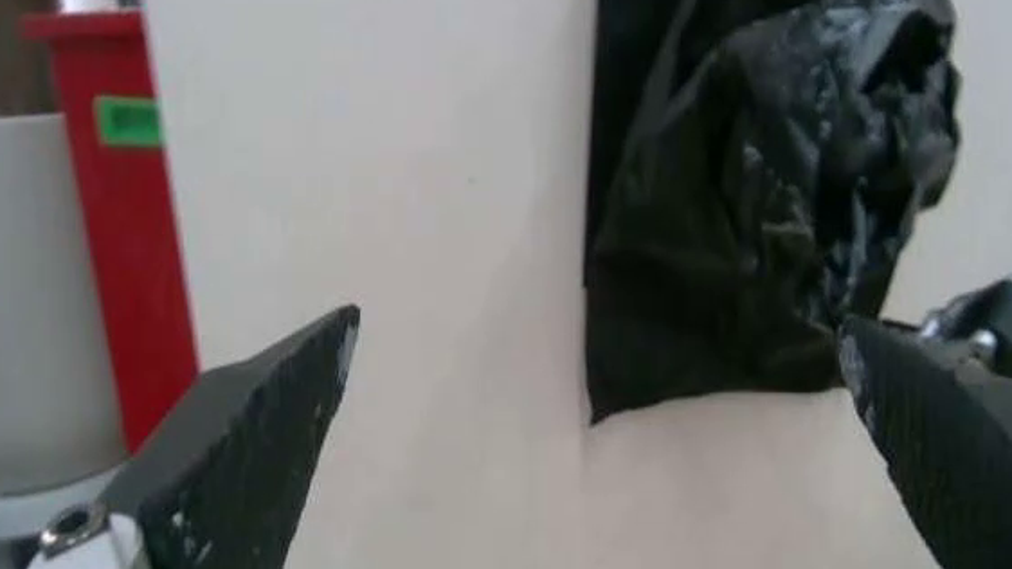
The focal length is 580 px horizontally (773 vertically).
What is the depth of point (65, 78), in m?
0.624
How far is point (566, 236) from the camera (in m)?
0.582
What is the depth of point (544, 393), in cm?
63.2
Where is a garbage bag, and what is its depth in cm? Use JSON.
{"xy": [777, 132], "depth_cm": 38.7}
